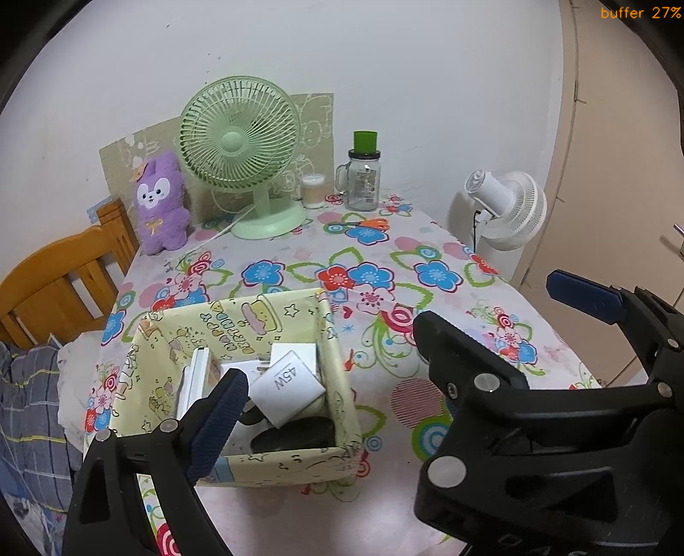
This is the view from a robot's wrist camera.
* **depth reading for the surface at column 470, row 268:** 43.5 cm
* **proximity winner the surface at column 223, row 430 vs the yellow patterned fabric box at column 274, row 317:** the surface at column 223, row 430
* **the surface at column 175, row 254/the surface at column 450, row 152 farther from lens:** the surface at column 450, row 152
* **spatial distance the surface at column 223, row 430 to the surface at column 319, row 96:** 68.0 cm
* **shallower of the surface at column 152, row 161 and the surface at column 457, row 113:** the surface at column 152, row 161
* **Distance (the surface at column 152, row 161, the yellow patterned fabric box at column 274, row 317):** 52.8 cm
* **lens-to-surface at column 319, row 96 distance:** 49.5 cm
